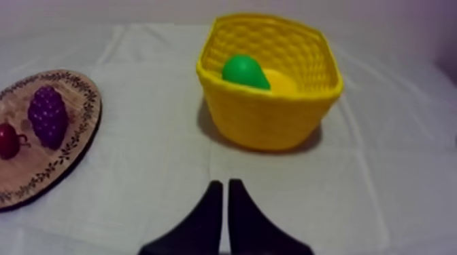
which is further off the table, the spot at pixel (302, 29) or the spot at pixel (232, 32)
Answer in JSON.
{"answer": "spot at pixel (302, 29)"}
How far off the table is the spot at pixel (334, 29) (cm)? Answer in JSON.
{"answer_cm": 3.3}
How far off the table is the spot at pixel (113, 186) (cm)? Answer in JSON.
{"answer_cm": 0.0}
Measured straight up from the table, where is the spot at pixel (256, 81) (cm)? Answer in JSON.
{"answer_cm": 4.2}
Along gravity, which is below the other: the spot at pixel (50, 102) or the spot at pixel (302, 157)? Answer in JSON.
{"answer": "spot at pixel (302, 157)"}
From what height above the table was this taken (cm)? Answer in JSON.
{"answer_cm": 27.1}
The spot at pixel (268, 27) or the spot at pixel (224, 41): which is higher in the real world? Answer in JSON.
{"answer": "spot at pixel (268, 27)"}
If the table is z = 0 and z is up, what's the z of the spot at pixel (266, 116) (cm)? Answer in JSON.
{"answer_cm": 7.2}
